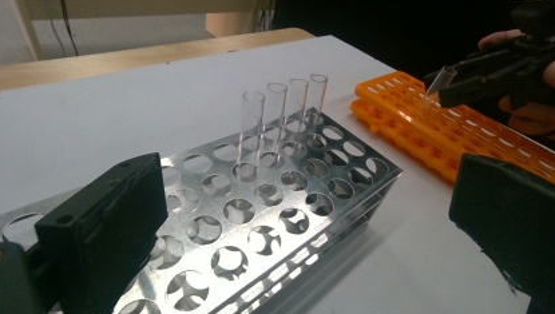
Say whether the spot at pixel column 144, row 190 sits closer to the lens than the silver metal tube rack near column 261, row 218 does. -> yes
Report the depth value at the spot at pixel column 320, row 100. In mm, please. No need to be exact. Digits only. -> 249
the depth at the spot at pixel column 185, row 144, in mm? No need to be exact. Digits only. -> 313
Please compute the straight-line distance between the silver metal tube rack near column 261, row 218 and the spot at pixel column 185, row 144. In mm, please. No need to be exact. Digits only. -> 174
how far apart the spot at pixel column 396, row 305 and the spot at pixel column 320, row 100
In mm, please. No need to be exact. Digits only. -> 175
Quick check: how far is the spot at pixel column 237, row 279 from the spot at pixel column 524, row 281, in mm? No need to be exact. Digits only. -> 113
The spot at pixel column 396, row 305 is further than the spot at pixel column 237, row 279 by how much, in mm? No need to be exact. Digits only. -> 81
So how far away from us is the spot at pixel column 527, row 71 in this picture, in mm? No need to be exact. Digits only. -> 279
